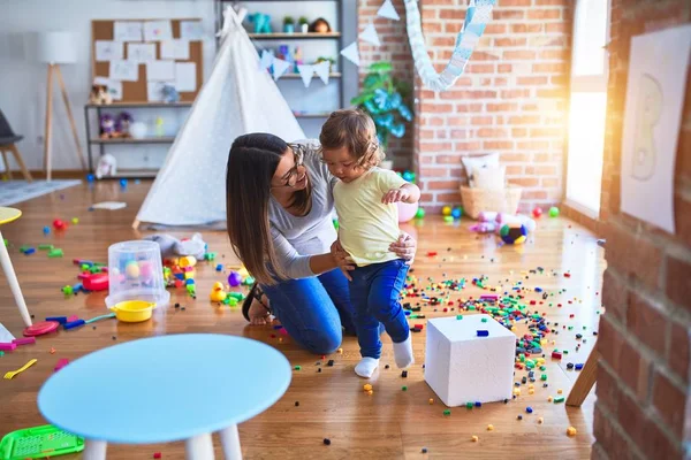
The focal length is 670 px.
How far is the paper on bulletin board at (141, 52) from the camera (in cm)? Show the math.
Opposite edges: (126, 52), (156, 52)
True span ≈ 28.7 cm
Span in the image = 156 − 126 = 30 px
Depth = focal length × true span / span in the image = 670 × 28.7 / 30 = 641.0 cm
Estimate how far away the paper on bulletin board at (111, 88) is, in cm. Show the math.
Opposite edges: (95, 76), (121, 98)
True span ≈ 32.9 cm
Span in the image = √((121 − 95)² + (98 − 76)²) = 34 px
Depth = focal length × true span / span in the image = 670 × 32.9 / 34 = 648.3 cm
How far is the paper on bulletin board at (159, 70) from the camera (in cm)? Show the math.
Opposite edges: (146, 70), (175, 70)
True span ≈ 27.3 cm
Span in the image = 175 − 146 = 29 px
Depth = focal length × true span / span in the image = 670 × 27.3 / 29 = 630.7 cm
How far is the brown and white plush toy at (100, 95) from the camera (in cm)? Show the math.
Opposite edges: (89, 98), (111, 98)
True span ≈ 21.3 cm
Span in the image = 111 − 89 = 22 px
Depth = focal length × true span / span in the image = 670 × 21.3 / 22 = 648.7 cm
